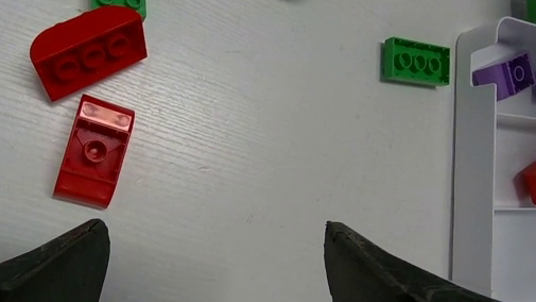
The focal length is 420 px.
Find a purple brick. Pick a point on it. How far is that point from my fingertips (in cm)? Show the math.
Where the fingertips would meet: pixel (214, 230), depth: about 14.9 cm
Purple brick: pixel (512, 76), depth: about 36.9 cm
Ahead = object depth - fingertip depth = 36.9 - 14.9 = 22.0 cm
Right of the fingertips: about 25.8 cm
Down from the fingertips: about -11.3 cm
Total distance = sqrt(ahead^2 + right^2 + down^2) = sqrt(22.0^2 + 25.8^2 + (-11.3)^2) = 35.7 cm
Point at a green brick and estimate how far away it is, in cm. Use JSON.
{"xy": [411, 62], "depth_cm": 33.7}
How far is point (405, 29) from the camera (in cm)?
34.9
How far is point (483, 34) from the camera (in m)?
0.348
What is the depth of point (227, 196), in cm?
29.0
